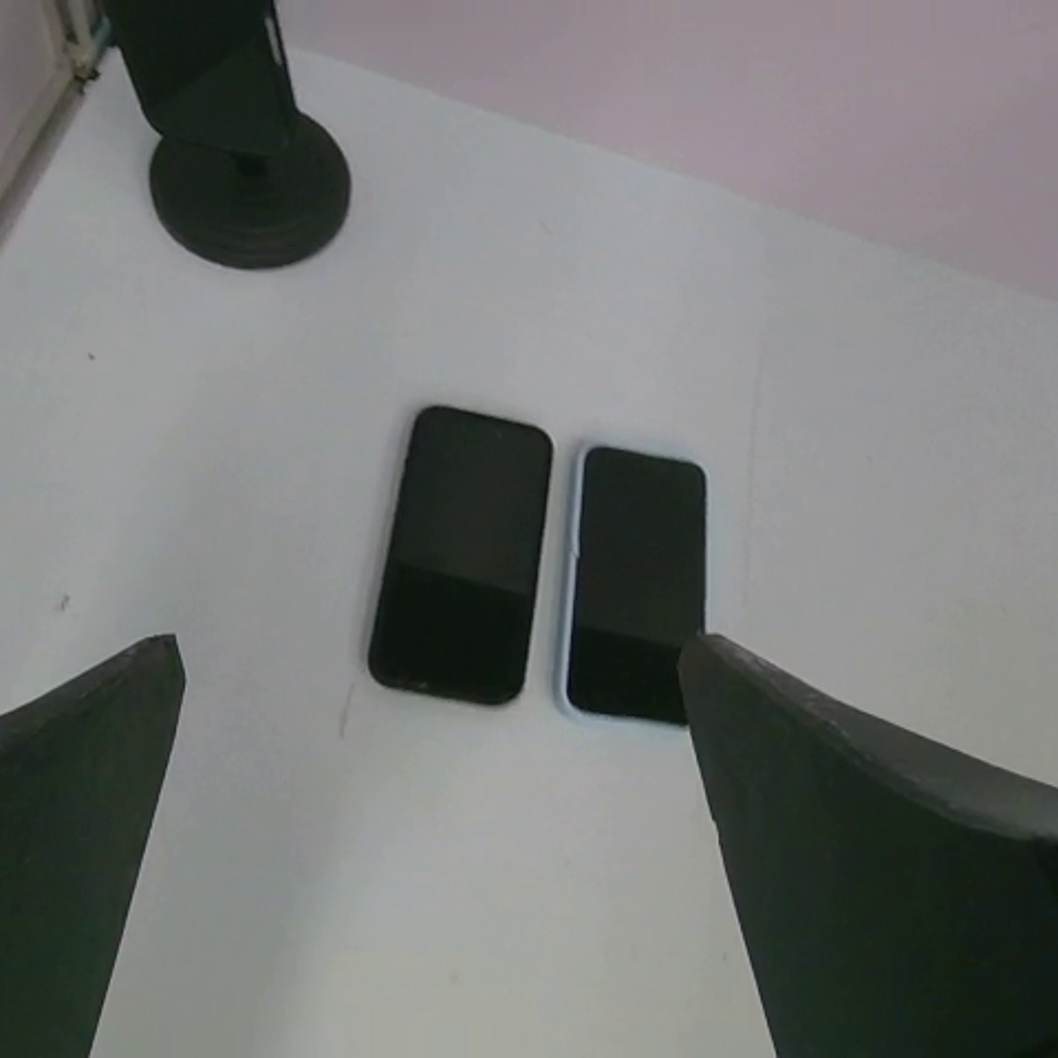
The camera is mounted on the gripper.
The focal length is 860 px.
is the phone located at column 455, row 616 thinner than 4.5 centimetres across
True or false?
False.

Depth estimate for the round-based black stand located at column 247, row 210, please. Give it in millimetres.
Approximately 465 millimetres.

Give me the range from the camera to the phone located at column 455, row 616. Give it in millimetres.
Approximately 414 millimetres.

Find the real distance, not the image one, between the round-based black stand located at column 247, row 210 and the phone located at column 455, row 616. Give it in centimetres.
Approximately 24.7 centimetres.

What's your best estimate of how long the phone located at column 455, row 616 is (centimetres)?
Approximately 14.7 centimetres.

